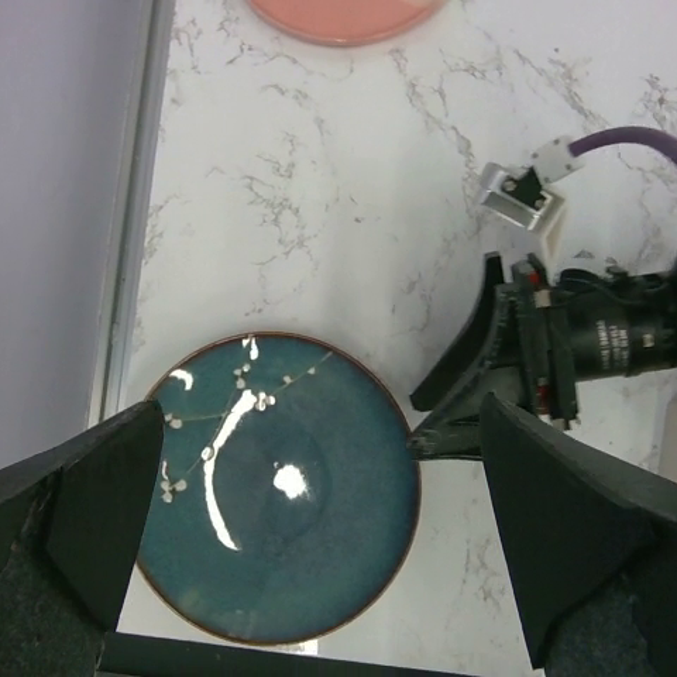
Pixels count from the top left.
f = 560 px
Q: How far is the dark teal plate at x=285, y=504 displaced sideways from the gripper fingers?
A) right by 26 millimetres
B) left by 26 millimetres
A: B) left by 26 millimetres
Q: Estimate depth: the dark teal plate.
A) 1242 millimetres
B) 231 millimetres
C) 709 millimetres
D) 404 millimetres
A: D) 404 millimetres
